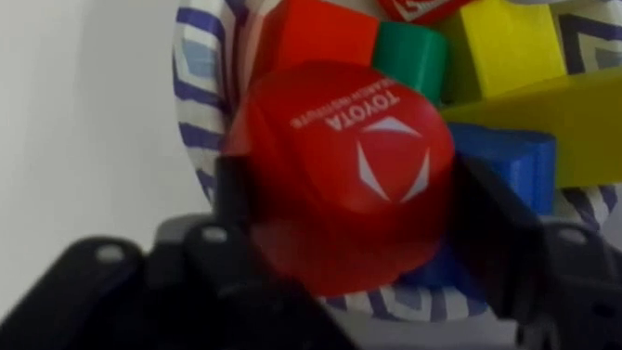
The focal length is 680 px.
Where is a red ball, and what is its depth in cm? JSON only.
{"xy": [343, 140], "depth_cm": 15.4}
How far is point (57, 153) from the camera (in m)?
0.21
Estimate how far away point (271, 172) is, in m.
0.16
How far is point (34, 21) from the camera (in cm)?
20.9
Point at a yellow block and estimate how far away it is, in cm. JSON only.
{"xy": [607, 110], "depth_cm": 18.6}
